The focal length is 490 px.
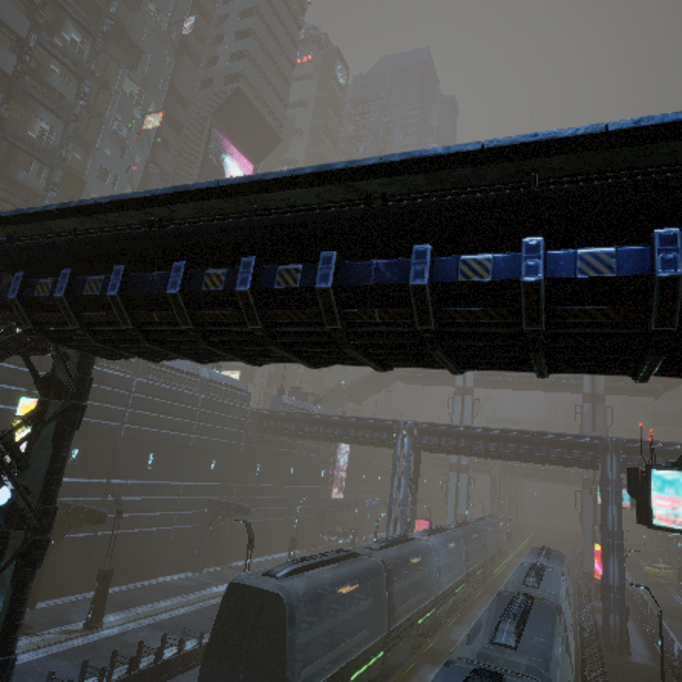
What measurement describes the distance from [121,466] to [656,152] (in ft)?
102

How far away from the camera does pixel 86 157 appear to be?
41081 mm

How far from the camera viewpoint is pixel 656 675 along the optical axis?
2543cm

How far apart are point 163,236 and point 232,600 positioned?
11053 mm

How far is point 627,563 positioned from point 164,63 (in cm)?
8557

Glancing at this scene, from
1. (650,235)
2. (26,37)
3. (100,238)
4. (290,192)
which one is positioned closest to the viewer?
(650,235)

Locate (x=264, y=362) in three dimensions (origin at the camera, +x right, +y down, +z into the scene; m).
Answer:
(-1.51, 0.40, 9.79)

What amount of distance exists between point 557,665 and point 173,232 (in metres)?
13.7

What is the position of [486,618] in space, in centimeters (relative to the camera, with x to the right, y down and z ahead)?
(1077, 2035, 3645)

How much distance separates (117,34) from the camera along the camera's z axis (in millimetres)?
44376

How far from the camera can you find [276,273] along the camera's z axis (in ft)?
23.6

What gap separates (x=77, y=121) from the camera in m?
38.1

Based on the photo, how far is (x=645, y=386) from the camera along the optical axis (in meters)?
52.2

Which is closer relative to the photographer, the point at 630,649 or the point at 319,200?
the point at 319,200

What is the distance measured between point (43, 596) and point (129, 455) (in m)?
7.87

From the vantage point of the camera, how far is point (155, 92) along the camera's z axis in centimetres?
4723

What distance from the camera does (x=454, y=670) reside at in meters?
10.4

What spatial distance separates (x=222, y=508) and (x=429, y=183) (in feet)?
110

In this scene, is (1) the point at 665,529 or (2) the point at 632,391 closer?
(1) the point at 665,529

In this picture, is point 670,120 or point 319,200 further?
point 319,200

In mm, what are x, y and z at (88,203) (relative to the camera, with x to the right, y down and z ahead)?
(-4192, -2311, 8226)

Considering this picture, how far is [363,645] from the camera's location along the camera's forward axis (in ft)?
59.7

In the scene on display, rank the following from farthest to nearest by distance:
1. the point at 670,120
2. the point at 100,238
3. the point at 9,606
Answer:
the point at 9,606
the point at 100,238
the point at 670,120
